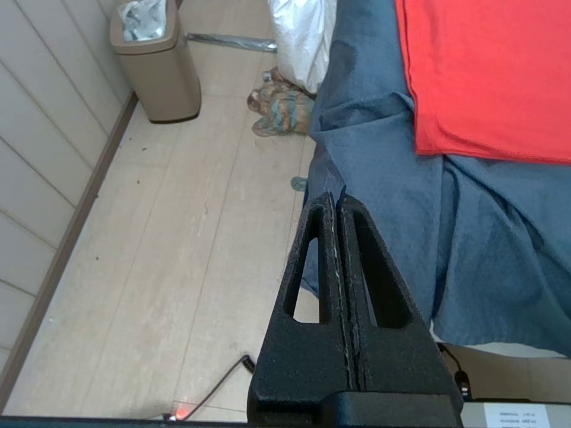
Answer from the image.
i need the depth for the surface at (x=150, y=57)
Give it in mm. I'd say 1094 millimeters.
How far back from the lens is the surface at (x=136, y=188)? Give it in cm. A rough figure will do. It's roughly 123 centimeters from the lens.
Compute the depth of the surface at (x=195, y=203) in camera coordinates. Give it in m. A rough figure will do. Roughly 1.19 meters.
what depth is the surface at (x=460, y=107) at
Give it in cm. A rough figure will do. Roughly 45 centimeters from the viewpoint.
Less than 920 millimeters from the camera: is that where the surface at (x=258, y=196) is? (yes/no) No
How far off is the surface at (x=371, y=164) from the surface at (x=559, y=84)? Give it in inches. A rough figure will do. The distance is about 11 inches.
